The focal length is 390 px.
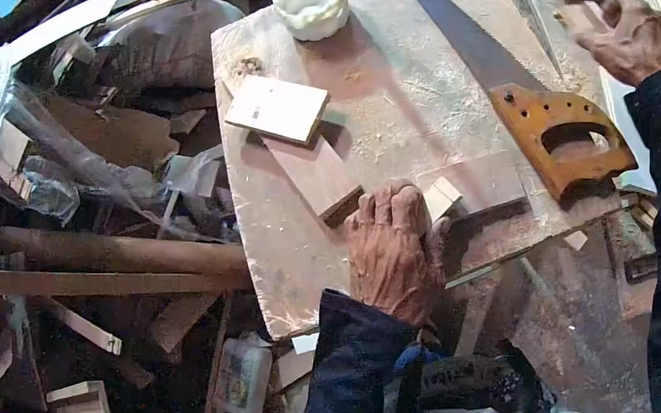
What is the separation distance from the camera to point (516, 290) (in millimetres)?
1201

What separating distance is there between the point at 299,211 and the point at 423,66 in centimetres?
21.2

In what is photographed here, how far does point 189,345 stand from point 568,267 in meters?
1.367

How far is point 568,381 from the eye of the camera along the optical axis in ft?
3.560

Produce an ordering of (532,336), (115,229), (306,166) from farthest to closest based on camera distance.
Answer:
(532,336)
(115,229)
(306,166)

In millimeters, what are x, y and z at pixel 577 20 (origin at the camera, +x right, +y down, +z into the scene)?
(237, -199, 304)

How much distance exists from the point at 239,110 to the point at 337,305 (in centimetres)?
24.0

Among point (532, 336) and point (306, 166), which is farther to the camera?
point (532, 336)

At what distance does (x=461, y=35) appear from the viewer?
412 mm

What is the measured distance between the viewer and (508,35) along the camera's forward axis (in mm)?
397

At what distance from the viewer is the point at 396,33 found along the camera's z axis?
43.3 centimetres

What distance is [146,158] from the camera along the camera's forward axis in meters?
1.039

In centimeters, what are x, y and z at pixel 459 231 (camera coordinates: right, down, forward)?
(12.0, 2.3, 34.7)

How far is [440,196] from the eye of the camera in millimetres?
334

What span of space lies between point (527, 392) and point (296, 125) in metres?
0.407

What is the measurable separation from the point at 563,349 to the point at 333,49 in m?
1.268

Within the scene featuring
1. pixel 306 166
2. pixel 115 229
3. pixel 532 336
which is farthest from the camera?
pixel 532 336

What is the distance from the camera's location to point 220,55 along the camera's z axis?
49.4cm

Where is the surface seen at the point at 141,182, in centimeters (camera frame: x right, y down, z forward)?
(-55.8, -7.4, 103.3)

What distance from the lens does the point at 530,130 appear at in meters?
0.344

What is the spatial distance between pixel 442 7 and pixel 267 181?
302mm

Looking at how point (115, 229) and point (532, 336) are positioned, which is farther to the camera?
point (532, 336)
